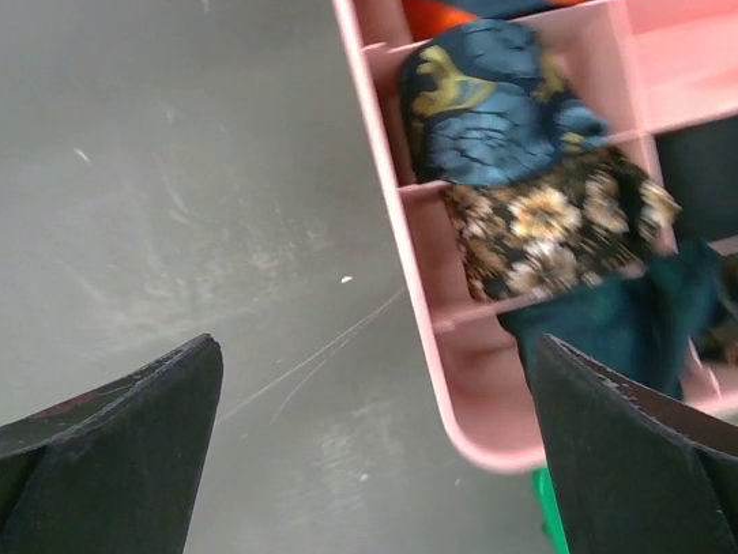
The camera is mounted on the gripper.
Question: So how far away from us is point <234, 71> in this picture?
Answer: around 294 mm

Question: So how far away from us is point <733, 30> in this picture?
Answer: around 274 mm

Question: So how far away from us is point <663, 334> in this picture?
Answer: around 213 mm

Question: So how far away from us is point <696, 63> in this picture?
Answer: around 278 mm

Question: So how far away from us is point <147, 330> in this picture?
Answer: around 302 mm

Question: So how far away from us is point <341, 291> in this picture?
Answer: around 299 mm

